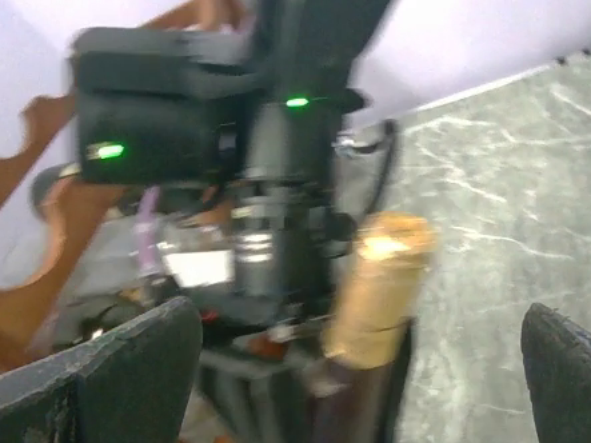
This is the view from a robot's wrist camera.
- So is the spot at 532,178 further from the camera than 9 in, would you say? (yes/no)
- Yes.
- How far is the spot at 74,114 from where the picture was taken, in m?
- Roughly 0.27 m.
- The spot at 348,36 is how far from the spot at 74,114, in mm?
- Roughly 124 mm.
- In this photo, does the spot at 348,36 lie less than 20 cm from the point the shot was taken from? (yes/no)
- No.
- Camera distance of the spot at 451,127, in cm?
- Roughly 66 cm.
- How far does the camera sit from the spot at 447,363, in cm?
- Roughly 45 cm.
